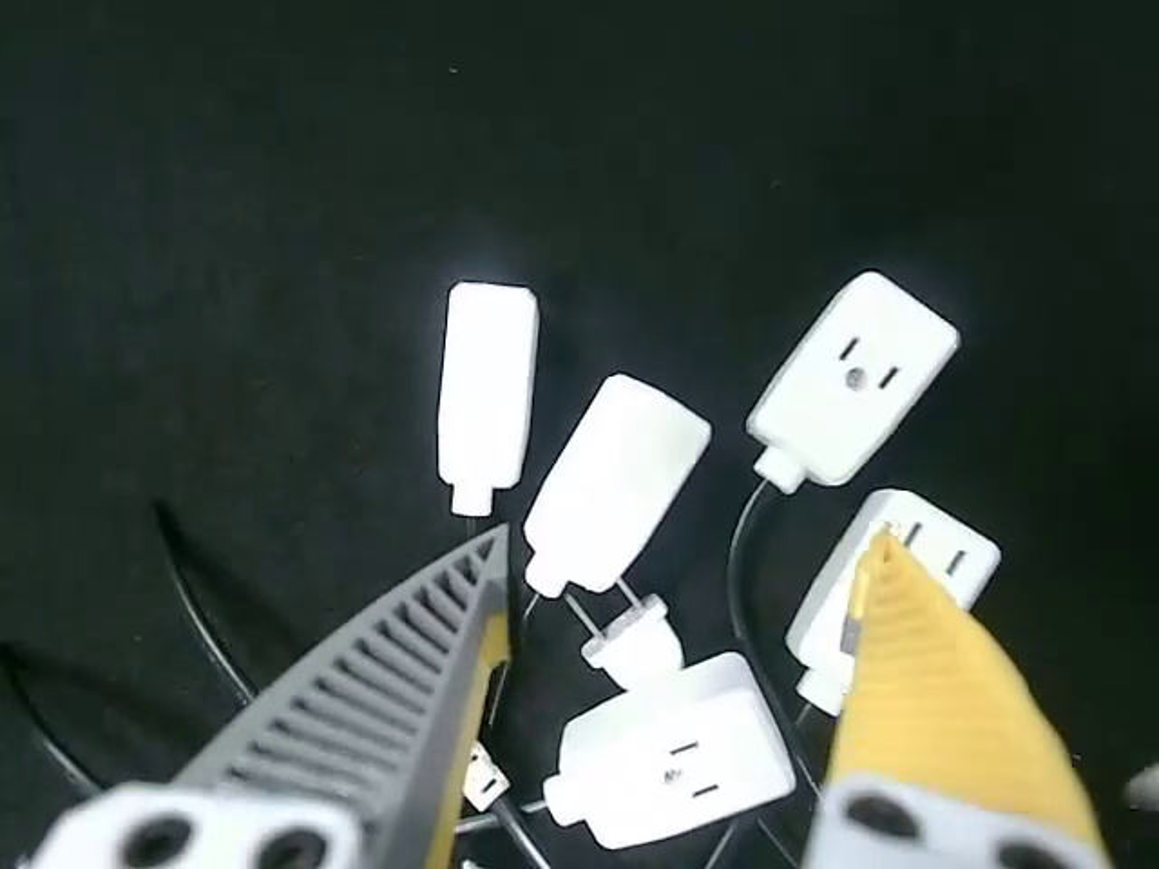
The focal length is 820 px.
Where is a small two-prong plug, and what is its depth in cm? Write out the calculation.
Location: (625, 632)
Edge pixels: (583, 646), (667, 621)
Size in the image = √((667 − 583)² + (646 − 621)²) = 88 px
Physical size ≈ 2.2 cm
Distance = focal length × physical size ÷ size in the image = 820 × 2.2 ÷ 88 = 20.5 cm
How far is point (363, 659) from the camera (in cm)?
9.8
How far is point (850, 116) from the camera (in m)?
0.233
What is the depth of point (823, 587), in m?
0.208
